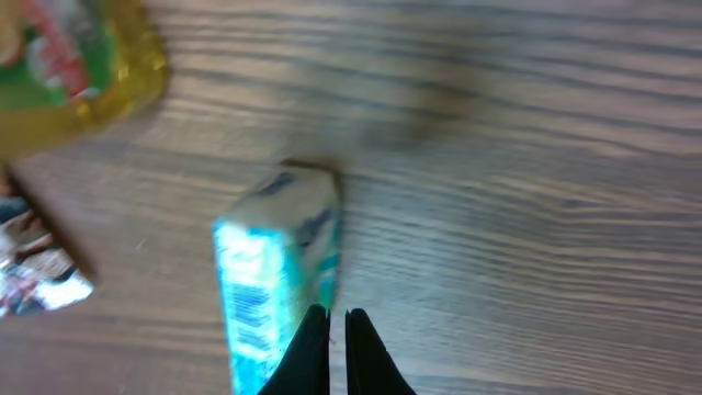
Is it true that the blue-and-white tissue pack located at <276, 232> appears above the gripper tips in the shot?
Yes.
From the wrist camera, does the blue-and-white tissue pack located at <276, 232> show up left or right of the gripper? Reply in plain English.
Horizontally, the blue-and-white tissue pack located at <276, 232> is offset from the gripper to the left.
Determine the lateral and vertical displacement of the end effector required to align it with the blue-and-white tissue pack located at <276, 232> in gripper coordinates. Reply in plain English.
The alignment correction needed for the blue-and-white tissue pack located at <276, 232> in the tool frame is 19 millimetres left and 22 millimetres up.
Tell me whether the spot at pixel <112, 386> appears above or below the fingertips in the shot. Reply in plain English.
The spot at pixel <112, 386> appears below the fingertips in the shot.
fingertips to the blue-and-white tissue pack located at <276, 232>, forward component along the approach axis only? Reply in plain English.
In the gripper's forward direction, the gap from the tips to the blue-and-white tissue pack located at <276, 232> measures 12 millimetres.
